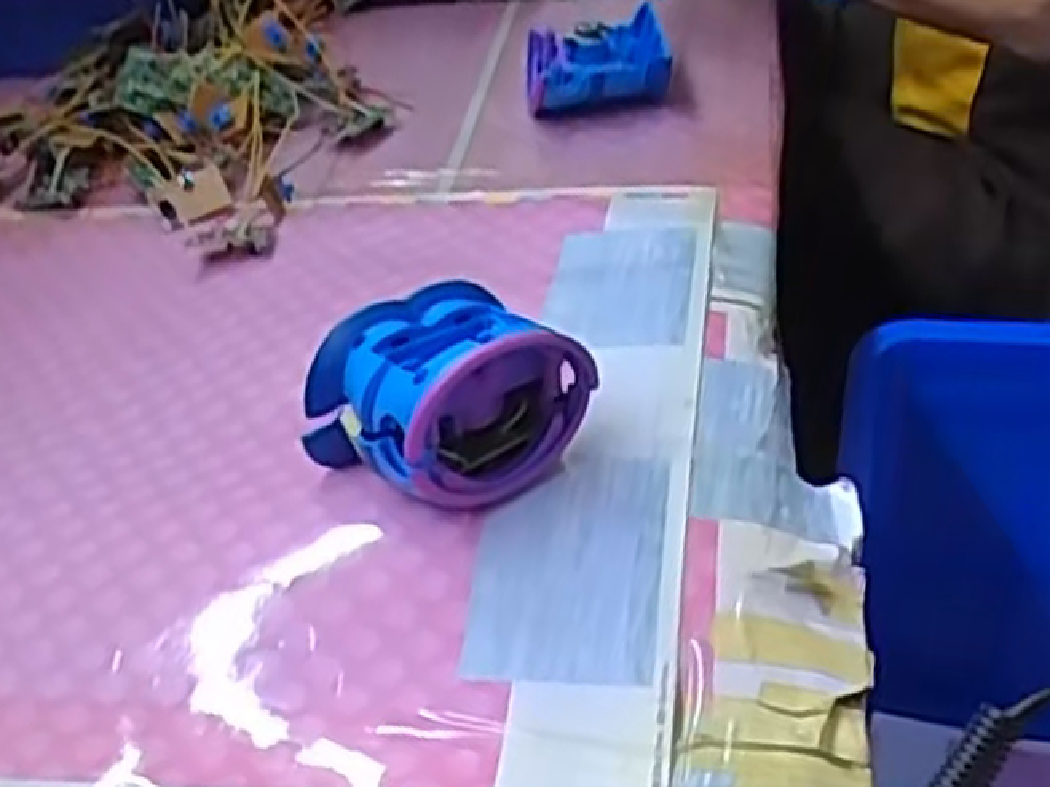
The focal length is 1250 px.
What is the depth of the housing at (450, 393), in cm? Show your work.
Endpoints: (303, 392), (596, 390)
Actual size ≈ 11.4 cm
Apparent size = √((596 − 303)² + (392 − 390)²) = 293 px
Depth = focal length × actual size / apparent size = 1250 × 11.4 / 293 = 48.6 cm
